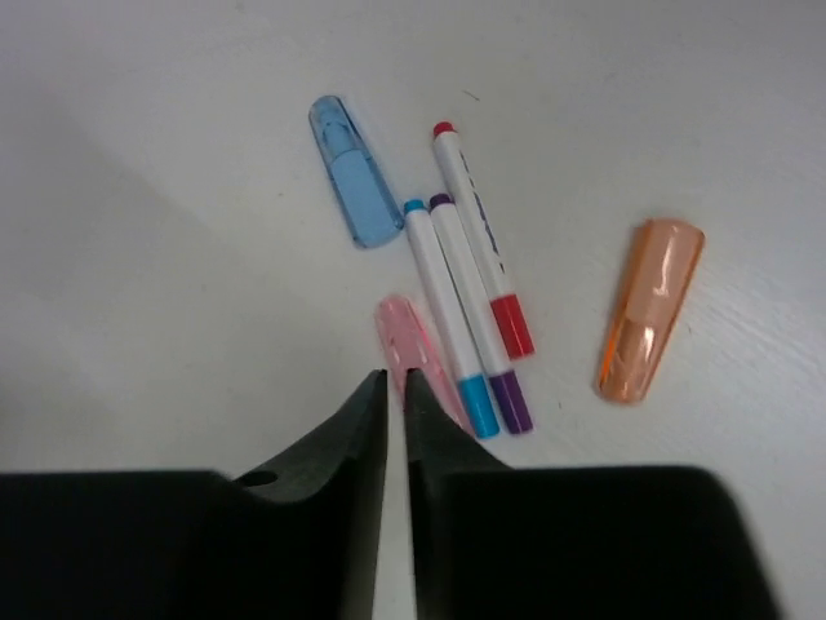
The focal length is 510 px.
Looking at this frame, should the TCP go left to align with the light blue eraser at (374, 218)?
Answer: yes
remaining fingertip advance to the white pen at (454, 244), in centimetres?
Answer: 10.8 centimetres
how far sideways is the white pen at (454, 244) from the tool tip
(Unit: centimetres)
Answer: right 2.5 centimetres
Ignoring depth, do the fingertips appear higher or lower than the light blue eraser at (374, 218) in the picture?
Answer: lower
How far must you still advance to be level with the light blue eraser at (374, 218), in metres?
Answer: 0.118 metres
